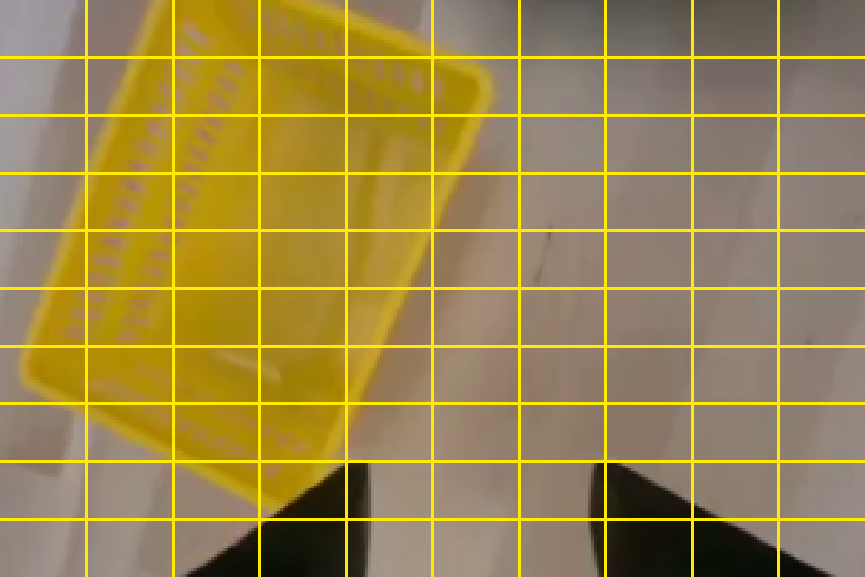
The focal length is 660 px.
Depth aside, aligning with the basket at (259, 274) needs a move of 75mm to the left and 1mm up.
